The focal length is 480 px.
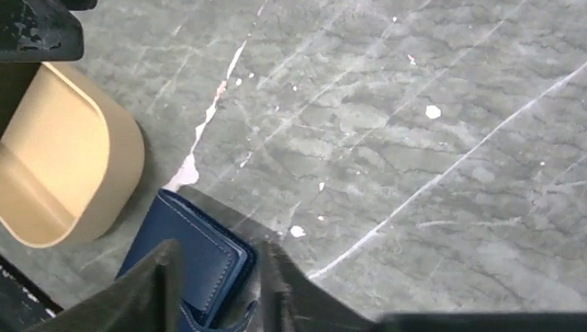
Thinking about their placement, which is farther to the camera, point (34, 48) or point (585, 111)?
point (585, 111)

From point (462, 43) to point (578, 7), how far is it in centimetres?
5.1

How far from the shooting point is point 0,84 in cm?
31.8

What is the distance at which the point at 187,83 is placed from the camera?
0.301 m

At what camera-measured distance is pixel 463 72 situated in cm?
25.2

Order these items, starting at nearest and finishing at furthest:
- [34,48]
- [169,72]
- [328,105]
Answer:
[34,48] → [328,105] → [169,72]

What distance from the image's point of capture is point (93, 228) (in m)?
0.282

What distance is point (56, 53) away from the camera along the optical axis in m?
0.139

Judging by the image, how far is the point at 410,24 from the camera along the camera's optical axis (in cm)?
26.2

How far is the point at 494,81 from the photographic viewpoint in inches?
9.74

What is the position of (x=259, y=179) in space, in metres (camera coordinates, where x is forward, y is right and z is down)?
(0.279, -0.021, 0.008)

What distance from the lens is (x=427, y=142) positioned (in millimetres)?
253

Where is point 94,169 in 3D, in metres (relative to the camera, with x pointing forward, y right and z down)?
(0.313, -0.136, 0.002)

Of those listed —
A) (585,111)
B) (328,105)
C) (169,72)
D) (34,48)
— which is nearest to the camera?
(34,48)

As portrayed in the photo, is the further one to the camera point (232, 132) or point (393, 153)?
point (232, 132)

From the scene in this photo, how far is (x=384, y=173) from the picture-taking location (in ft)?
0.846

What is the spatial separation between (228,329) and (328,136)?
119 millimetres

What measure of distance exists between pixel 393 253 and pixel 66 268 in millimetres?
222

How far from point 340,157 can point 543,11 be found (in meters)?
0.117

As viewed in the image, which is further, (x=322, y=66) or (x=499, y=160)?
(x=322, y=66)

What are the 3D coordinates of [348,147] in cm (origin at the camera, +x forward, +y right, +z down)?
(26.5, 2.9, -1.0)

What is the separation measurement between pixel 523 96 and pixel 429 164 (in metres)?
0.053

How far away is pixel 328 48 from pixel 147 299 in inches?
7.87
